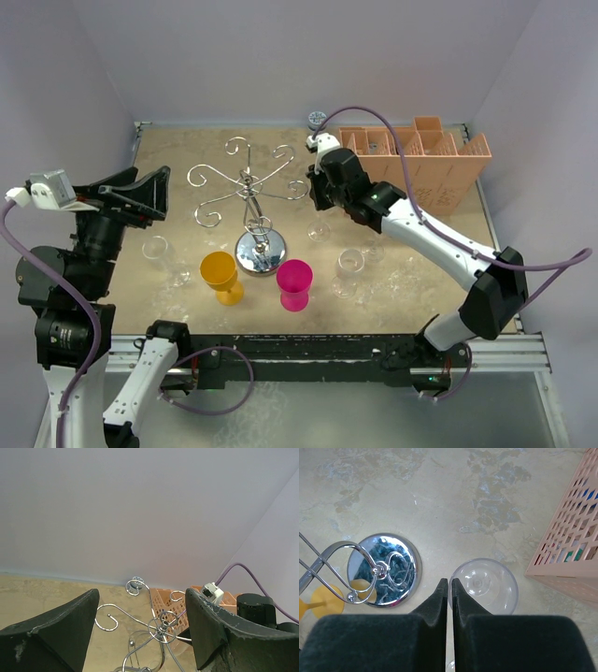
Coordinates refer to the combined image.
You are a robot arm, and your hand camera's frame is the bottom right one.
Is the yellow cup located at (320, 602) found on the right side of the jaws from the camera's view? no
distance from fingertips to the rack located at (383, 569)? 22.5 cm
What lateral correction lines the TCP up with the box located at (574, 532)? 15.1 cm to the right
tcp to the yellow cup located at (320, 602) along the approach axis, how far 8.0 cm
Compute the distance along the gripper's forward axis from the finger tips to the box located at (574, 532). 8.5 cm
